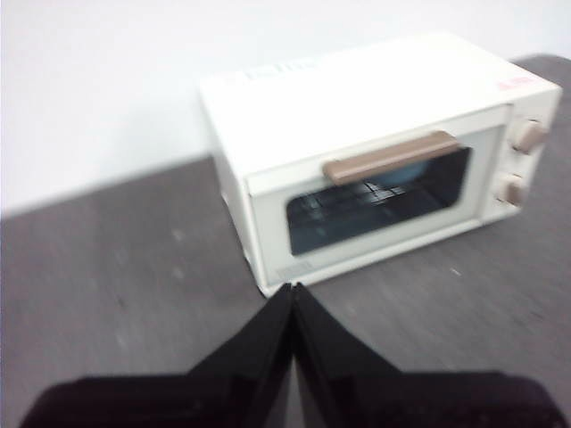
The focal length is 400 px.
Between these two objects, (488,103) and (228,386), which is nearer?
(228,386)

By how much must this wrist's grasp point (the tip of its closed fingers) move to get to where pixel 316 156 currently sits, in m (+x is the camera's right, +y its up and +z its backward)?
(0.022, 0.085, -0.259)

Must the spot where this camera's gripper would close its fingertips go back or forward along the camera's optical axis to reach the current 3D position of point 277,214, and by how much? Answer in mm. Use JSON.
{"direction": "forward", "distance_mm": 290}

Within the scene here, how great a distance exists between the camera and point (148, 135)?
67.6cm

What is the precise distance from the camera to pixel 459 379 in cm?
5.6

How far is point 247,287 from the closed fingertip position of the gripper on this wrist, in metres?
0.41

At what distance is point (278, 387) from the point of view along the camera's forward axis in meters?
0.10

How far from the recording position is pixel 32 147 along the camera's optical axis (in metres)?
0.61

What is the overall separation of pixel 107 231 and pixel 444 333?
1.594 feet

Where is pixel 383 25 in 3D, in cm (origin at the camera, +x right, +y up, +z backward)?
(16.4, 34.3, -73.6)

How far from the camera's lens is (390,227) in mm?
493

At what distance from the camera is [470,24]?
819mm

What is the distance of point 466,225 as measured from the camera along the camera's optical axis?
54.6cm

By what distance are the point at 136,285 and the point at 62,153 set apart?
26.6 centimetres

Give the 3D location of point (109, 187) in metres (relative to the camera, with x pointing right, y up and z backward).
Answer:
(-0.309, 0.046, -0.688)

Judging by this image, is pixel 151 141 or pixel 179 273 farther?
pixel 151 141

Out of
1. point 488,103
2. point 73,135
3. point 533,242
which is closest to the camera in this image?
point 488,103

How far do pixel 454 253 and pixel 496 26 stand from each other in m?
0.58

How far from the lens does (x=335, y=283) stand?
51.8 cm

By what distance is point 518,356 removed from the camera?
43.1 cm

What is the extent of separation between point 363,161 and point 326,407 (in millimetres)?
326

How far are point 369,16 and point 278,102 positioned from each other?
370mm

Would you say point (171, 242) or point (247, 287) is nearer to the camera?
point (247, 287)

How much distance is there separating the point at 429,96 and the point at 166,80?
0.40 m

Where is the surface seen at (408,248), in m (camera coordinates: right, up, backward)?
(0.153, -0.045, -0.534)

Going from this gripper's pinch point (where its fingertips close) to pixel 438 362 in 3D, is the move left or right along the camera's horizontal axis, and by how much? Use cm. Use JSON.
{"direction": "right", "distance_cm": 15.4}

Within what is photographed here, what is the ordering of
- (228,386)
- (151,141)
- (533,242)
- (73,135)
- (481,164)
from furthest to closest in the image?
(151,141) → (73,135) → (533,242) → (481,164) → (228,386)
